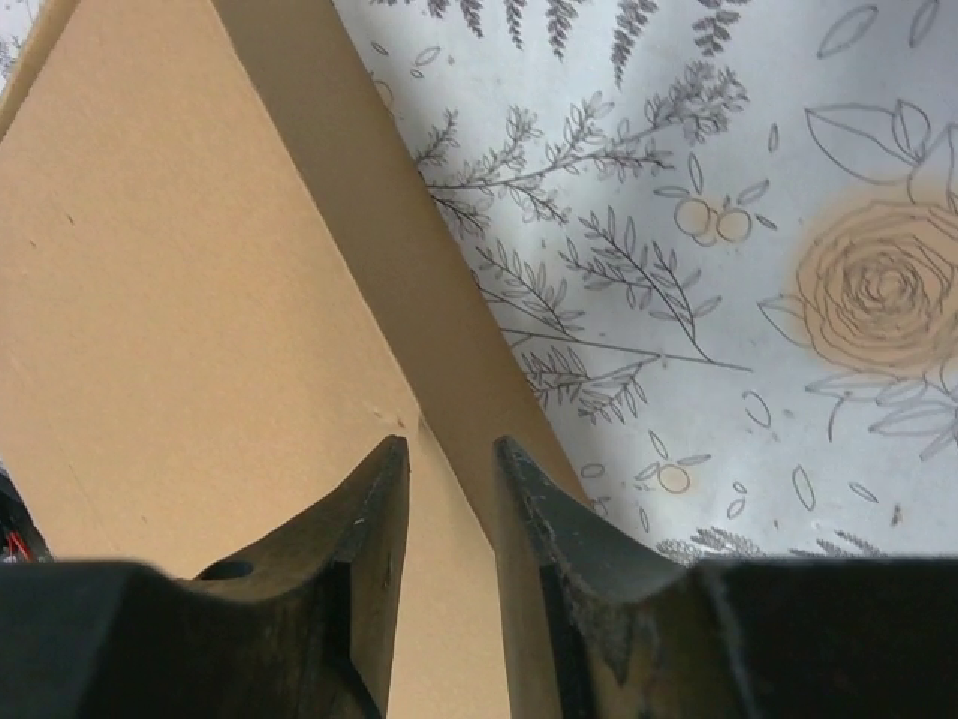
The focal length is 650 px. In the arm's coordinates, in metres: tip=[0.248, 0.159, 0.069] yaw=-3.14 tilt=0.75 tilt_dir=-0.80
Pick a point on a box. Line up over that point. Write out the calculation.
Box: at (192, 283)
Spot straight below the gripper: (565, 362)
Offset right in the picture ≈ -0.090 m
Offset up in the picture ≈ 0.026 m
Picture right, in the arm's axes = (cos(yaw), sin(yaw)) = (cos(-3.14), sin(-3.14)) = (-1.000, -0.002)
Picture up, in the arm's axes = (-sin(yaw), cos(yaw)) = (0.002, -1.000)
Move = offset right * picture right + offset up * picture up = -0.090 * (-1.000, -0.002) + 0.026 * (0.002, -1.000) = (0.090, -0.026) m
Target = tip + move = (0.248, 0.159) + (0.090, -0.026) = (0.338, 0.133) m
Distance to move = sqrt(0.090^2 + (-0.026)^2) = 0.094 m
Already lined up (within 0.02 m)? 0.094 >= 0.02, so no
